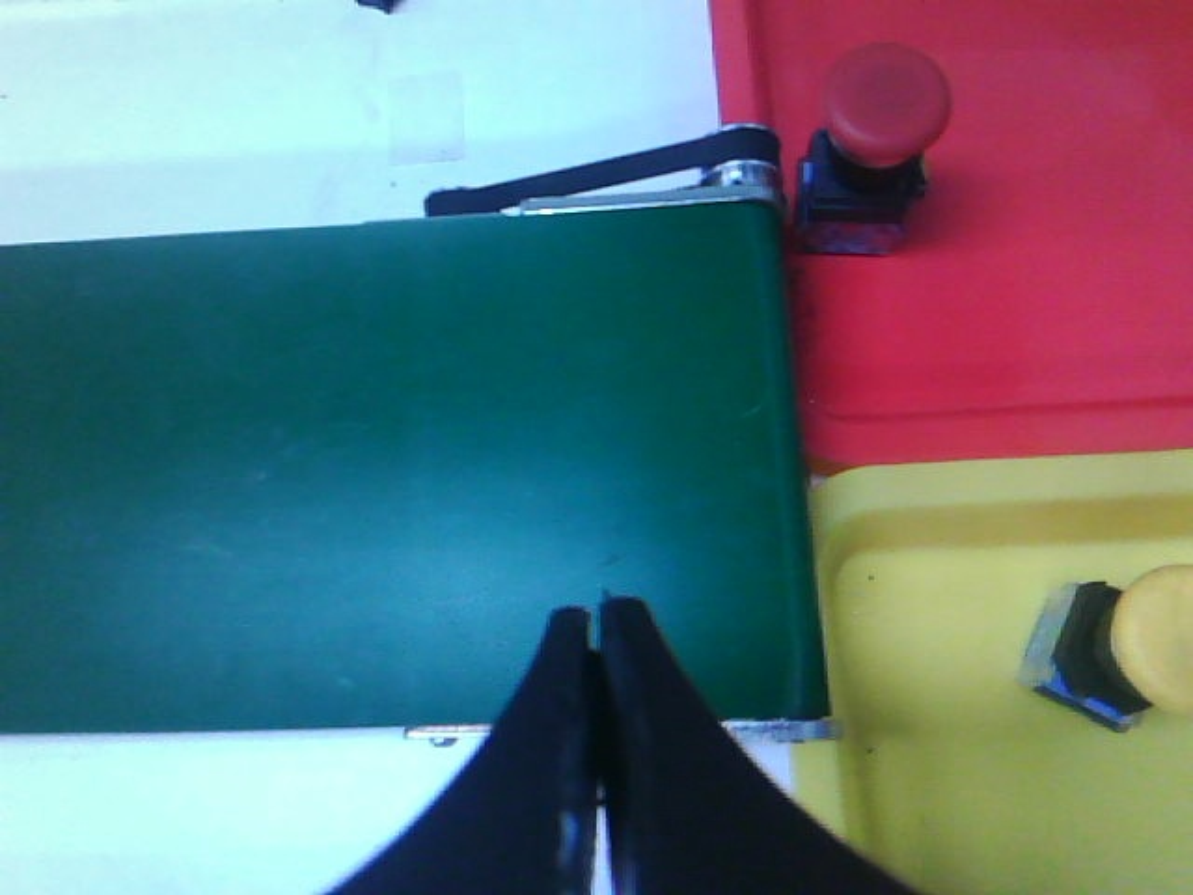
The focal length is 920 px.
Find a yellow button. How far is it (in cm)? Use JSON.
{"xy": [1141, 644], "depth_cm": 23.1}
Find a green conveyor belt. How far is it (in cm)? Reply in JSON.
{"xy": [394, 468], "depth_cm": 26.2}
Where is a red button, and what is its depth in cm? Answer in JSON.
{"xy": [886, 103], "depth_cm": 27.7}
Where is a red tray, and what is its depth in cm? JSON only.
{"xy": [1044, 280], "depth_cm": 33.6}
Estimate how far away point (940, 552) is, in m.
0.310
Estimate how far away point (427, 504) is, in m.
0.259
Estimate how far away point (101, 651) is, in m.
0.254
